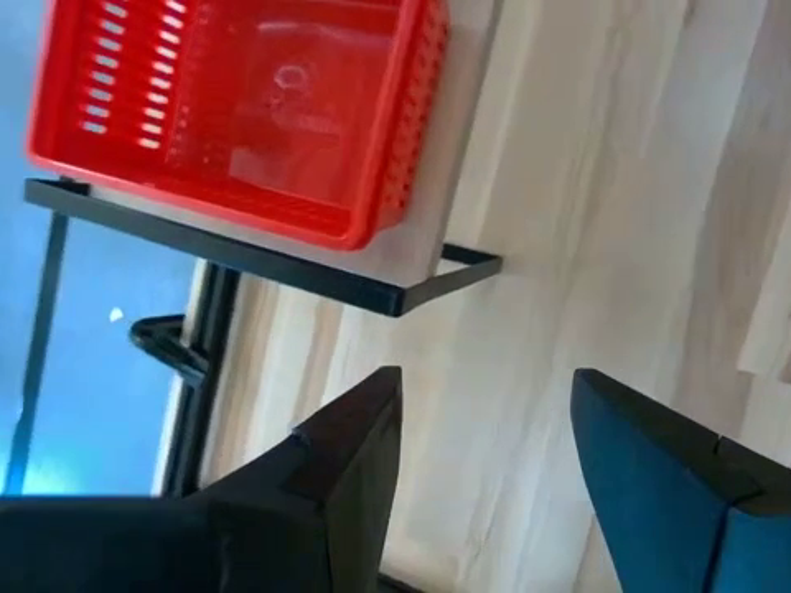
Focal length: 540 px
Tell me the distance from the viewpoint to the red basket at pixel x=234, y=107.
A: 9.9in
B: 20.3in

A

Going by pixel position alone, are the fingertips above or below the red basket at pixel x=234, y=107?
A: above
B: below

B

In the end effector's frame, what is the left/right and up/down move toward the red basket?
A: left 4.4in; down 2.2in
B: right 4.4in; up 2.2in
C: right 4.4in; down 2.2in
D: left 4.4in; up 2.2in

D

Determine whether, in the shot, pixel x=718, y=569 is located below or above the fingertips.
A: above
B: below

B

